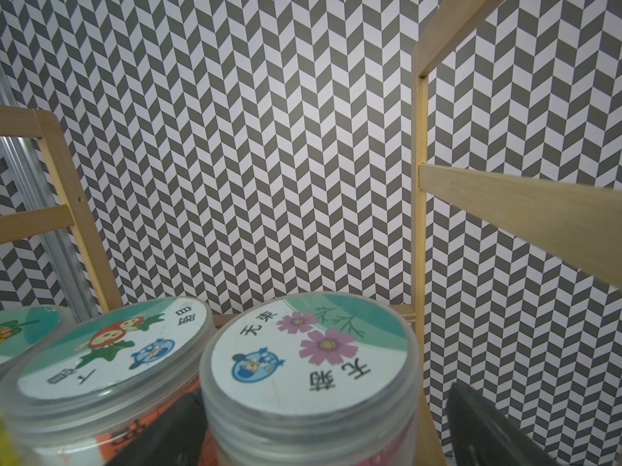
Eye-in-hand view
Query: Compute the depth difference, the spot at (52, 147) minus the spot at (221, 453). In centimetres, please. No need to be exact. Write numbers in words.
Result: Nineteen centimetres.
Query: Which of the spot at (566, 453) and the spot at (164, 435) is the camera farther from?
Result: The spot at (566, 453).
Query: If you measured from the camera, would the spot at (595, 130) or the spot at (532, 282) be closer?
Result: The spot at (595, 130).
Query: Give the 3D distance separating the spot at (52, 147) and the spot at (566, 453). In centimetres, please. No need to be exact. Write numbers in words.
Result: Ninety-six centimetres.
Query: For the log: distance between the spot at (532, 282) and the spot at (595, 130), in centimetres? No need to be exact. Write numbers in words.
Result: Twenty-three centimetres.
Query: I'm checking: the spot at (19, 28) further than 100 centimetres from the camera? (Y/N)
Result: N.
